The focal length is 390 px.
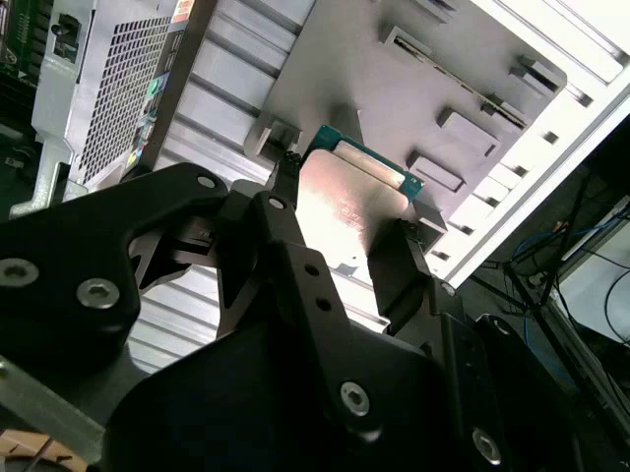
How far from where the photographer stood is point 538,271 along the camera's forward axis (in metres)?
1.395

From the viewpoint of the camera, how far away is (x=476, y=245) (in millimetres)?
431

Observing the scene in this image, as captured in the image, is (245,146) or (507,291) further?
(507,291)

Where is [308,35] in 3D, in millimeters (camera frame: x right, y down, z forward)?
(-4, -164, 320)

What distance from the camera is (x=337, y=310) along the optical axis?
7.8 centimetres

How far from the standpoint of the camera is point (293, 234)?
99 mm

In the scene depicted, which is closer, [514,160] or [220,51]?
[220,51]

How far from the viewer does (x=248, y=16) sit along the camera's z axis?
31.8 cm

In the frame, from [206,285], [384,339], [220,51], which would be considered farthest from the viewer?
[206,285]

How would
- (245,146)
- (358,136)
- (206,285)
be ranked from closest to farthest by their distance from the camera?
(358,136)
(245,146)
(206,285)

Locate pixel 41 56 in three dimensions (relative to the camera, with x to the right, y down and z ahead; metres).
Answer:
(-0.224, -0.147, 0.318)

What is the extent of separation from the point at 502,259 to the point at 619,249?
349 mm

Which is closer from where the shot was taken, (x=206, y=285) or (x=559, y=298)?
(x=206, y=285)

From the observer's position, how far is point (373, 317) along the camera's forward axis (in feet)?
1.614

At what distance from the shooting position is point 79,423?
0.188 ft

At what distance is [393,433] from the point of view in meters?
0.066

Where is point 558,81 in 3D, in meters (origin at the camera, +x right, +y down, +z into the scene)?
(0.197, -0.123, 0.311)

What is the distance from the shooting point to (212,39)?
0.329 meters

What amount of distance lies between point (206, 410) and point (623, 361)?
2.086m

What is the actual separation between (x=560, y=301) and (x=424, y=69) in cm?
117.9

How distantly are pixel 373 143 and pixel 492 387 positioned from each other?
1.009ft

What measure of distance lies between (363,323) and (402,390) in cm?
43.3

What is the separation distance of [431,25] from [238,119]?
7.22 inches
